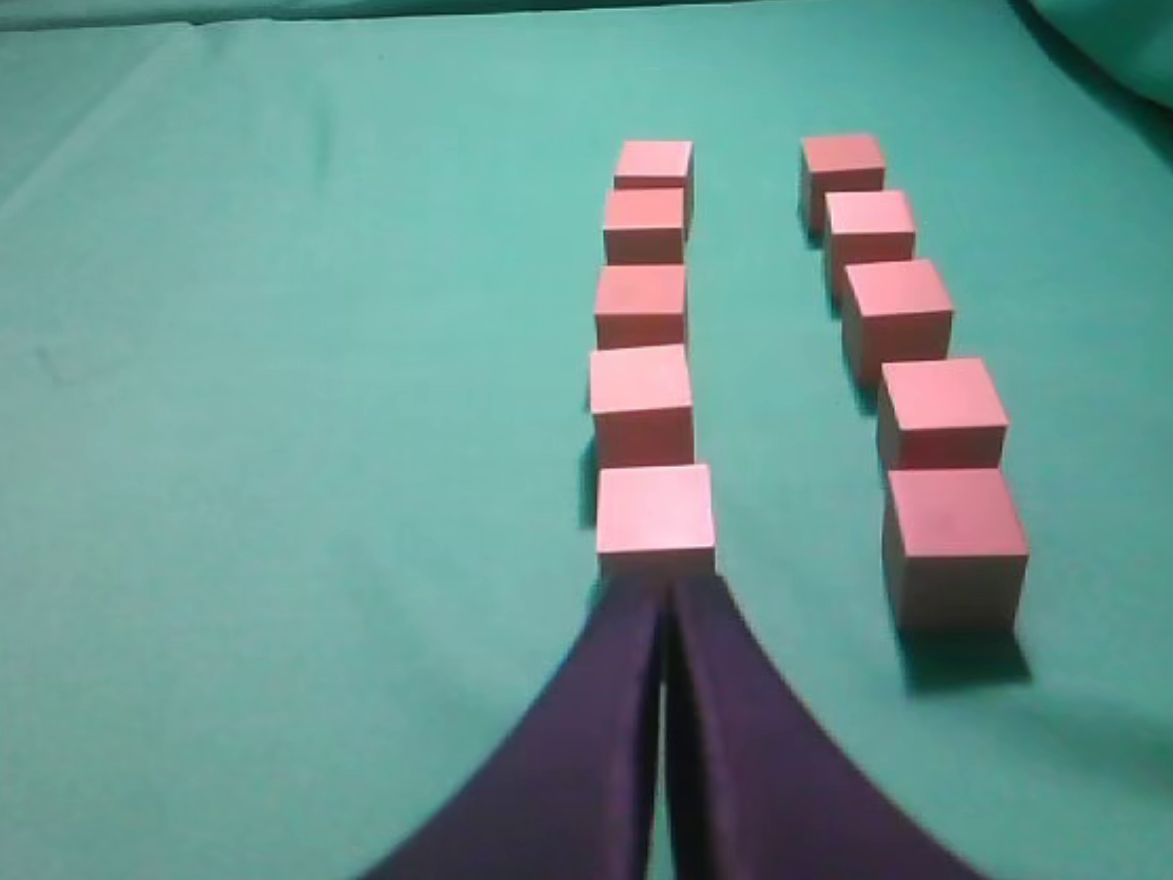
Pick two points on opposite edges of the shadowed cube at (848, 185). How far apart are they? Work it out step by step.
Actual span ~ 3.3 cm
Edge pixels: (800, 185), (882, 185)
Span in the image = 882 - 800 = 82 px
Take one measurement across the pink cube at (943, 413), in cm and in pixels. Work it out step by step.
Actual span ~ 3.4 cm
Edge pixels: (880, 413), (1005, 413)
Span in the image = 1005 - 880 = 125 px
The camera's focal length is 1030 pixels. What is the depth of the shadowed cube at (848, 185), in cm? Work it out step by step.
Distance from the camera = focal length * actual span / span in the image = 1030 * 3.3 / 82 = 41.5 cm
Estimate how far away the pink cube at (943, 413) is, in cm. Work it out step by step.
Distance from the camera = focal length * actual span / span in the image = 1030 * 3.4 / 125 = 28.0 cm
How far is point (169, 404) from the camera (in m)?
0.349
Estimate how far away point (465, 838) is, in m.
0.068
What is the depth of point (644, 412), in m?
0.300
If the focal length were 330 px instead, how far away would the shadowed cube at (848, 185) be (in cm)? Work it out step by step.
Distance from the camera = focal length * actual span / span in the image = 330 * 3.3 / 82 = 13.3 cm
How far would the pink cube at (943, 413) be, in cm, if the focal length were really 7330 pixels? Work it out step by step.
Distance from the camera = focal length * actual span / span in the image = 7330 * 3.4 / 125 = 199.4 cm
